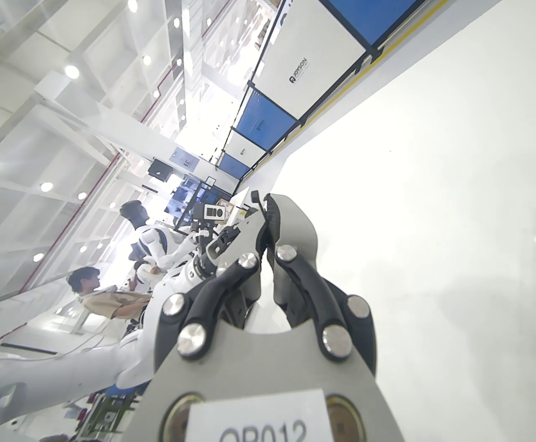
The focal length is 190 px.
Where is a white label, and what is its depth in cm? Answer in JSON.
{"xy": [296, 416], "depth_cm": 4.4}
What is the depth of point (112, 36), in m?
3.190
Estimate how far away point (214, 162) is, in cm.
462.6
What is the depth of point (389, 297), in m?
0.223
